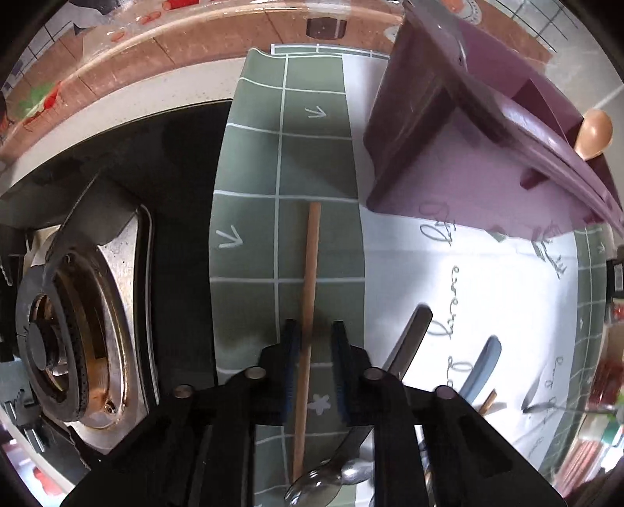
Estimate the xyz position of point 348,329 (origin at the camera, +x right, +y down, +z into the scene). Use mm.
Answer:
(19, 37, 129)

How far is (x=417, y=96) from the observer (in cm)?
6.5

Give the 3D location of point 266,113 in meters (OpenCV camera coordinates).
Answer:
(-0.031, -0.102, 0.138)

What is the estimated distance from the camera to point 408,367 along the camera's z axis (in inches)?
5.11

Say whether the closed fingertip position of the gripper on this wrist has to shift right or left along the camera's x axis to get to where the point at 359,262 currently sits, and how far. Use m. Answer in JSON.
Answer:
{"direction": "right", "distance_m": 0.026}

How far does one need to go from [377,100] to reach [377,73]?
0.089m

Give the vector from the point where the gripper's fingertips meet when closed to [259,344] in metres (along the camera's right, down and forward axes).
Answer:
(-0.027, 0.007, -0.012)

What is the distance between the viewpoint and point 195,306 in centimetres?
12.0

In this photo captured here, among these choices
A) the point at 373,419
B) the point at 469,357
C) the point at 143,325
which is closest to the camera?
the point at 373,419

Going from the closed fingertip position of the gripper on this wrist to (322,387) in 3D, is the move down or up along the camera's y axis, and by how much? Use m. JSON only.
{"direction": "down", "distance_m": 0.035}

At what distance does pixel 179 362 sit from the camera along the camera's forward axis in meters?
0.115

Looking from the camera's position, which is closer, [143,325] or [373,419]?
[373,419]

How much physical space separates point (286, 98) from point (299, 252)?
11.7 cm

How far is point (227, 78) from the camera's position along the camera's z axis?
0.482 feet

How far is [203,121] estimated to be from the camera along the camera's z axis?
0.135 meters

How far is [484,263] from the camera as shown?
141 millimetres

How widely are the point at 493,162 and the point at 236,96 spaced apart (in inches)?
6.29

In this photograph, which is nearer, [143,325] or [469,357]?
[143,325]

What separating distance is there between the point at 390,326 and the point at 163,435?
123 millimetres

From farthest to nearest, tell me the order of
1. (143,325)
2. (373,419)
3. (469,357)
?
(469,357) > (143,325) > (373,419)

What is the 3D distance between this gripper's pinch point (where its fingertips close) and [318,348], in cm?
1.3

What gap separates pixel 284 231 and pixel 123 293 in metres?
0.107

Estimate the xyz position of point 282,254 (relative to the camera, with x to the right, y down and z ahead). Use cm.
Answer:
(-1.7, -0.5, 12.8)

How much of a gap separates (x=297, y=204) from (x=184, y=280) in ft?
0.255

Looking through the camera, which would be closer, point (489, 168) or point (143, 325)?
point (489, 168)

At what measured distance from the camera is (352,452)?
4.66 inches

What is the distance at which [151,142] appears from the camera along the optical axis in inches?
5.18
